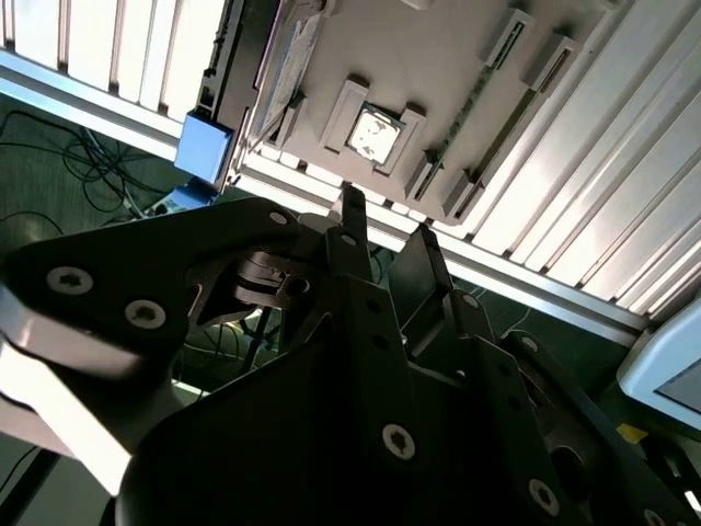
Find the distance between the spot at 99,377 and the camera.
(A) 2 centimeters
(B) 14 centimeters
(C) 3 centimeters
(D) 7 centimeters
(D)
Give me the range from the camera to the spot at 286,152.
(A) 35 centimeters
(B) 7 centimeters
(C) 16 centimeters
(A)
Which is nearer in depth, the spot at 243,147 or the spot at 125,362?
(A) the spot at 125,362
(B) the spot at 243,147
(A)
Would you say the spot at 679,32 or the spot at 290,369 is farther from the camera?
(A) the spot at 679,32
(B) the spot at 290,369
(A)
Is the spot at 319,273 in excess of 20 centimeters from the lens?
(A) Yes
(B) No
(B)
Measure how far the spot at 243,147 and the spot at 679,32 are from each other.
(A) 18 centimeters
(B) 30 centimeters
(B)
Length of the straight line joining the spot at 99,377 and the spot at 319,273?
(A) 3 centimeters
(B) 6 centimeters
(B)
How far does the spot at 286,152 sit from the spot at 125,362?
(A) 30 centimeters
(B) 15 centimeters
(A)
